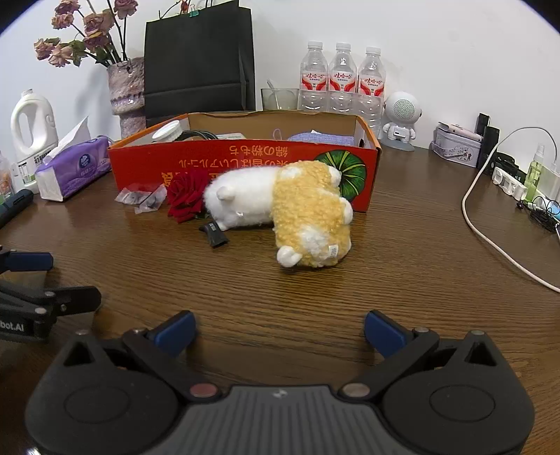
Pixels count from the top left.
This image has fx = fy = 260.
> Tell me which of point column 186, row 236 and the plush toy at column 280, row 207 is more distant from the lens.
Point column 186, row 236.
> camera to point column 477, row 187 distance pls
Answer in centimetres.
36.2 cm.
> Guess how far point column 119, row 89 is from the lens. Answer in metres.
0.466 m.
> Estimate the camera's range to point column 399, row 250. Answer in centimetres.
21.7 cm.
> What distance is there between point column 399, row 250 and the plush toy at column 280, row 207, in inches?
4.5 in.
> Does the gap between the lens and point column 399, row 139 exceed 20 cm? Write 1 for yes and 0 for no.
1
